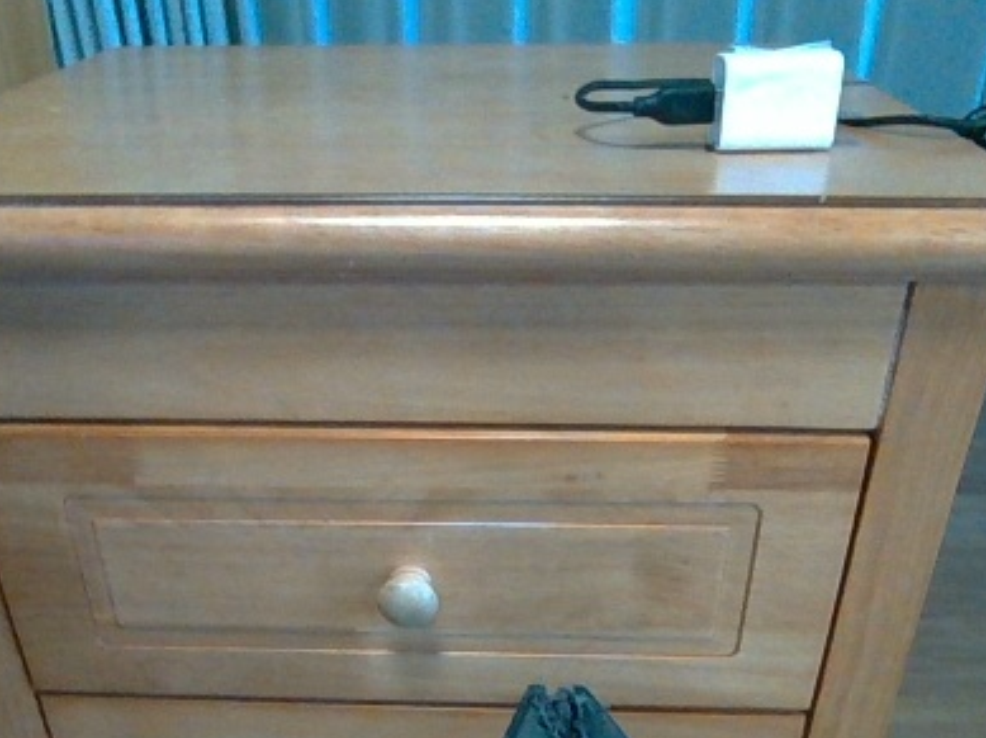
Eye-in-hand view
Prompt: Should a claim that the drawer at (x=176, y=559) takes up more space than the white charger block at (x=779, y=92) be corrected?
Response: No.

Prompt: If the drawer at (x=176, y=559) rested centered on top of the white charger block at (x=779, y=92), would it hide the white charger block at (x=779, y=92) from a camera looking straight down?
Response: Yes.

